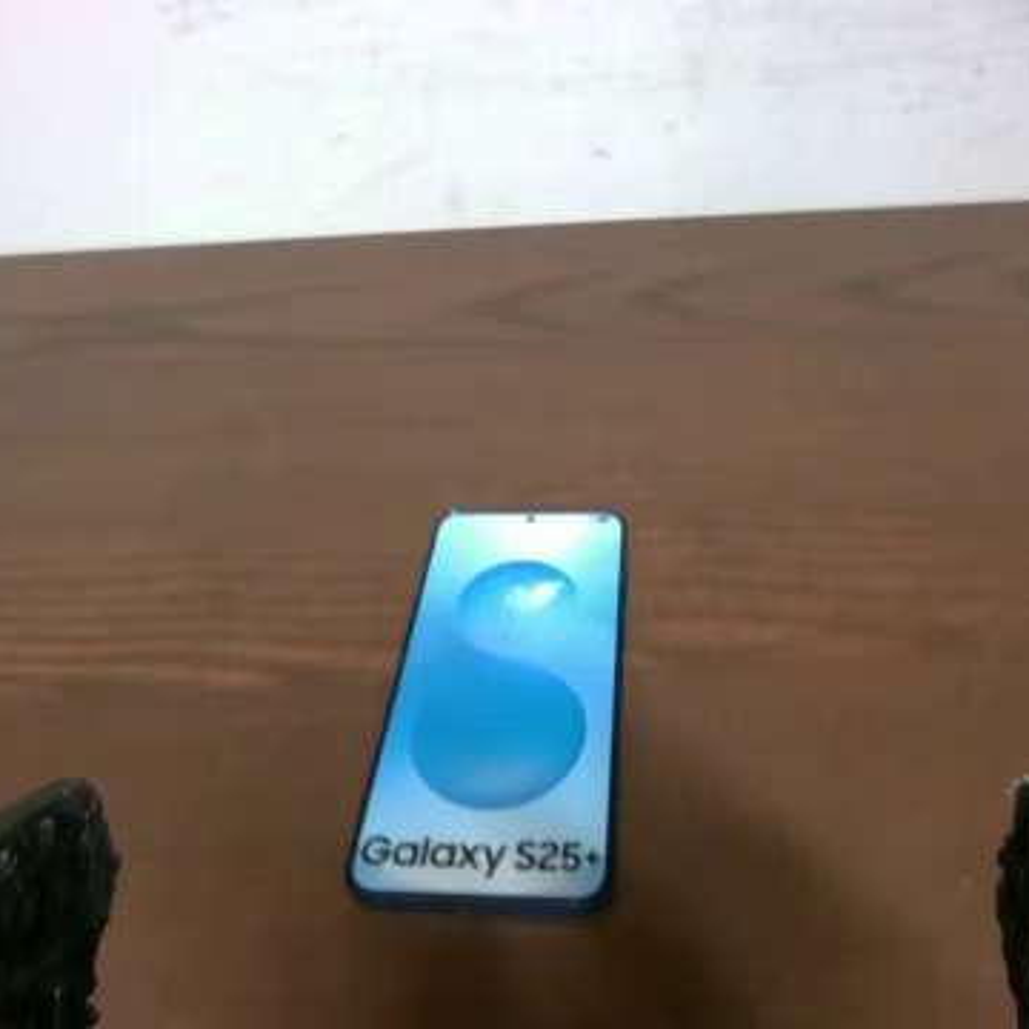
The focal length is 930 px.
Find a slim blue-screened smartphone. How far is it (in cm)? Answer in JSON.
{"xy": [487, 830], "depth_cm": 27.0}
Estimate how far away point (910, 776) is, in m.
0.285
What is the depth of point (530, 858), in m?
0.262
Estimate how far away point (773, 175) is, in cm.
56.8
